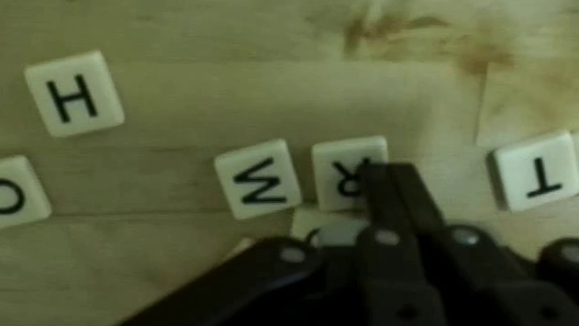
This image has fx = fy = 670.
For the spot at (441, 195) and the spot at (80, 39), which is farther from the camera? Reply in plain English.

The spot at (441, 195) sits farther back.

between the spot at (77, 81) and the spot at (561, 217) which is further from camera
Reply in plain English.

The spot at (561, 217) is farther.

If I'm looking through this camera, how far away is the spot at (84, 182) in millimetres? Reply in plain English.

Close to 174mm.

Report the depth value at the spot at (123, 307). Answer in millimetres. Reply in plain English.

Close to 196mm.

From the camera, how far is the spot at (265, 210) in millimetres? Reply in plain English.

176mm or so.

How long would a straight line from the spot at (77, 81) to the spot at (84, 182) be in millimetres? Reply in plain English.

About 31mm.

